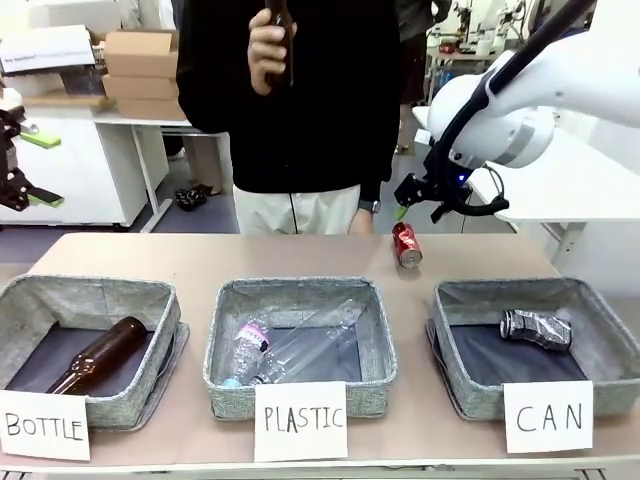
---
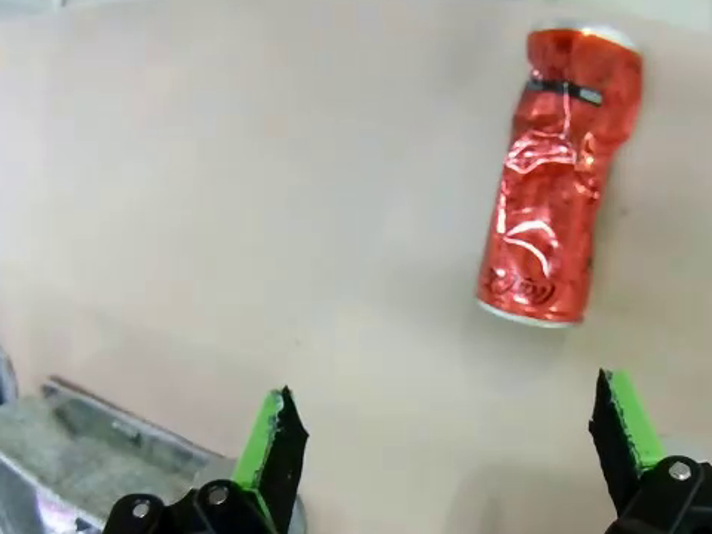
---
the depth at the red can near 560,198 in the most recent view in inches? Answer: 8.2 inches
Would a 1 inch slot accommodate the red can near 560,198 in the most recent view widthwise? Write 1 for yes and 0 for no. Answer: 0
